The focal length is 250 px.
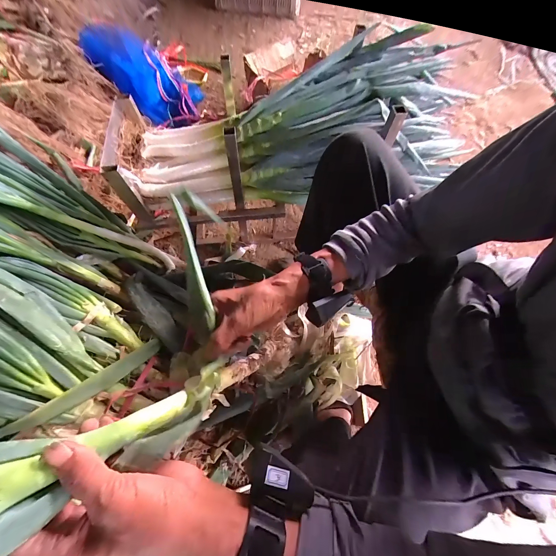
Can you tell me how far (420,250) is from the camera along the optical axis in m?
0.361

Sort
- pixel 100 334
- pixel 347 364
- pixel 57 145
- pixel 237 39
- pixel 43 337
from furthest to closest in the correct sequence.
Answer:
pixel 237 39, pixel 57 145, pixel 347 364, pixel 100 334, pixel 43 337

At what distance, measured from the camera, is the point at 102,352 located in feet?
1.906

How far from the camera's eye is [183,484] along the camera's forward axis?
0.734 feet

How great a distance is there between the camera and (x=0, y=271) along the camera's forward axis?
0.501m

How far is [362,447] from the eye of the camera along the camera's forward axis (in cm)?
40.6

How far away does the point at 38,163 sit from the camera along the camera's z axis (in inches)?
27.96

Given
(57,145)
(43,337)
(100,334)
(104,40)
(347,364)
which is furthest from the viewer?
(104,40)

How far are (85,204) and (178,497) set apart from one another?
82.6 centimetres

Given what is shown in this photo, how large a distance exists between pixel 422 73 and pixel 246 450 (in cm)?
104.1

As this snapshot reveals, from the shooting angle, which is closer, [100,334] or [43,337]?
[43,337]

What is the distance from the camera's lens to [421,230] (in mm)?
346

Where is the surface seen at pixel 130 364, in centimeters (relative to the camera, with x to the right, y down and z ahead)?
(-34.2, 19.9, 58.3)

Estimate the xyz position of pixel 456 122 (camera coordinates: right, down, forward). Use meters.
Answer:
(0.809, -0.706, 1.142)

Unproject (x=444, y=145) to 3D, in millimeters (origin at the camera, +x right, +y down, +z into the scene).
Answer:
(422, -336, 638)

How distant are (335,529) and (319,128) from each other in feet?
2.318

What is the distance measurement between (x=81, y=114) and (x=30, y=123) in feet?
0.576

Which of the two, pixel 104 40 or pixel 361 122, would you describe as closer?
pixel 361 122

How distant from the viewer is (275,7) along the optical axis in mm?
1484

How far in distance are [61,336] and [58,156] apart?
64.8 cm

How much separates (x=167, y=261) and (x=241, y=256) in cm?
23.4

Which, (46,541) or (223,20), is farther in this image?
(223,20)

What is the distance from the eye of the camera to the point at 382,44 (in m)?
0.616
